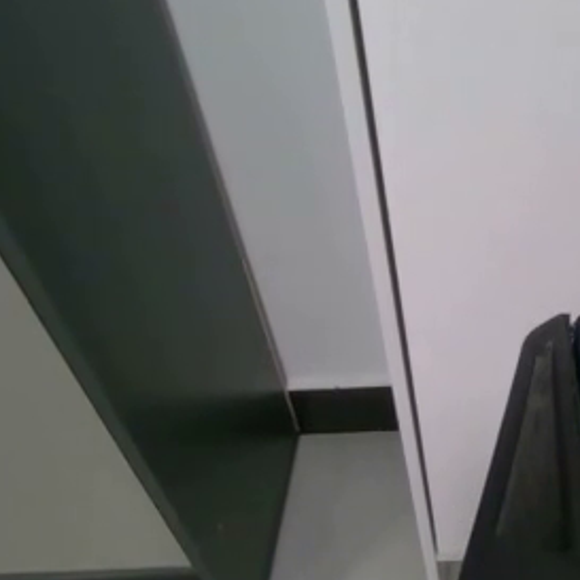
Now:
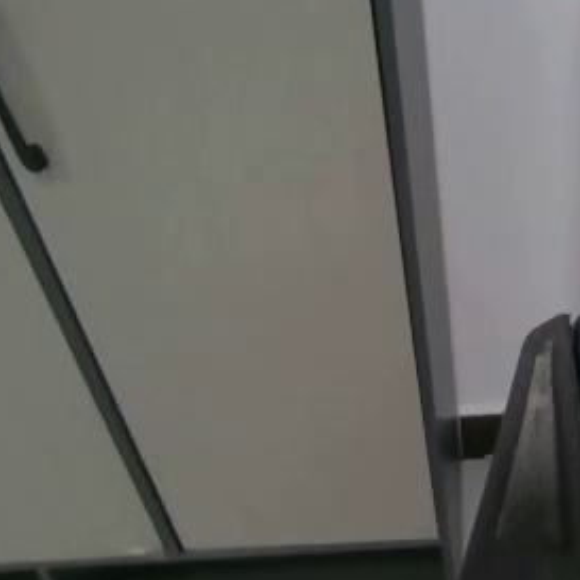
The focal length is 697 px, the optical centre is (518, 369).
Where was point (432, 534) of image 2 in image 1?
[182, 561]
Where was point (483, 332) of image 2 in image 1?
[297, 301]
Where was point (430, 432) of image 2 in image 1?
[136, 463]
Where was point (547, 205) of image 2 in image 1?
[346, 156]
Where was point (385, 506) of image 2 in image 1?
[113, 536]
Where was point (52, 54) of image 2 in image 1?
out of view
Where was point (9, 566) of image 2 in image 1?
out of view
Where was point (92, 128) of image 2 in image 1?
out of view
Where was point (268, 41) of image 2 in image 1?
out of view
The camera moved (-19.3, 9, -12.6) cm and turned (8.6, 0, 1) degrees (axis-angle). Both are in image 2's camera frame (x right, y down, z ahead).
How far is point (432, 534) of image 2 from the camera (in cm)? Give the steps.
In image 1: (182, 561)
Lens distortion: small
Corrected for the turn = (182, 561) rotated by (-8.6, 0, -1) degrees = (168, 686)
Disparity in x = 168 − 432 = -264 px
Pixels from centre = 168 − 518 = -350 px
Depth = (focal length × move right − pixels from centre × move ahead) ÷ disparity = (697 × (-19.3) − (-350) × (-12.6)) ÷ (-264) = (-13452.1 − 4410) ÷ (-264) = -17862.1 ÷ (-264) = 67.7 cm
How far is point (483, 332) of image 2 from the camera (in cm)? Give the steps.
In image 1: (297, 301)
Lens distortion: small
Corrected for the turn = (297, 301) rotated by (-8.6, 0, -1) degrees = (297, 410)
Disparity in x = 297 − 483 = -186 px
Pixels from centre = 297 − 518 = -221 px
Depth = (focal length × move right − pixels from centre × move ahead) ÷ disparity = (697 × (-19.3) − (-221) × (-12.6)) ÷ (-186) = (-13452.1 − 2784.6) ÷ (-186) = -16236.7 ÷ (-186) = 87.3 cm
